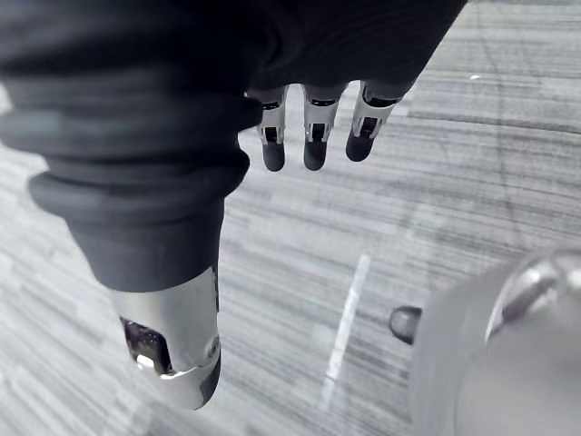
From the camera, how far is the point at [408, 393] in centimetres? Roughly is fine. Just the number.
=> 48
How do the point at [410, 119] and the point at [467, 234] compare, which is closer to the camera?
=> point at [467, 234]
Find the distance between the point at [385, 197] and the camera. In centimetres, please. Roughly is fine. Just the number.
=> 58
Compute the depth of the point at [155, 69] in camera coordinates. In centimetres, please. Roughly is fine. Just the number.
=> 4
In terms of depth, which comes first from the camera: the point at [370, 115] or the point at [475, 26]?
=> point at [370, 115]
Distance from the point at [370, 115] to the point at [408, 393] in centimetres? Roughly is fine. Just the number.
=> 52
